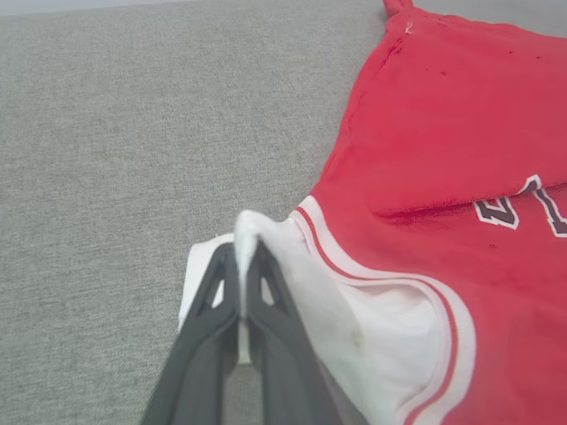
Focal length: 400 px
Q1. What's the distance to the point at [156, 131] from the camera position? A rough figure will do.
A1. 9 inches

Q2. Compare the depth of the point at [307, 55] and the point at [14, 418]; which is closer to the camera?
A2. the point at [14, 418]

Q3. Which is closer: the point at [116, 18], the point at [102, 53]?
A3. the point at [102, 53]

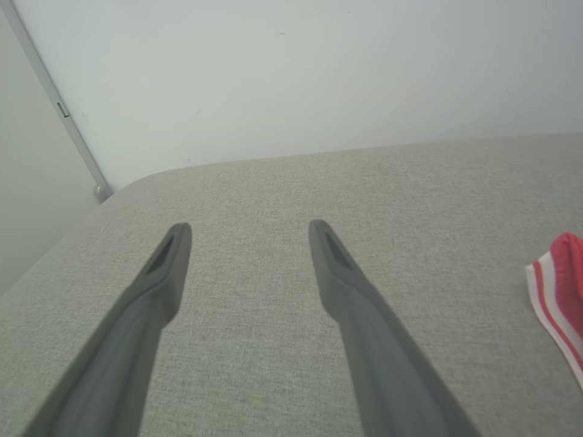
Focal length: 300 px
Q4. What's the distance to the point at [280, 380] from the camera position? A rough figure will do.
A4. 7 inches

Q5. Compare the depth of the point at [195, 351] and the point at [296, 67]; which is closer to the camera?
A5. the point at [195, 351]

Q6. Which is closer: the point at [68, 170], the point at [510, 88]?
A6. the point at [510, 88]

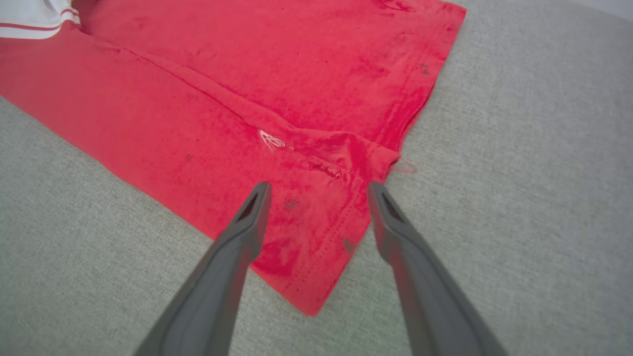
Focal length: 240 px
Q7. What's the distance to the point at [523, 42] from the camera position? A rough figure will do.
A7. 7 inches

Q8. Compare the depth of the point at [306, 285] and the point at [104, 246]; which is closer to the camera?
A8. the point at [306, 285]

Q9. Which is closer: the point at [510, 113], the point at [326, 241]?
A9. the point at [326, 241]

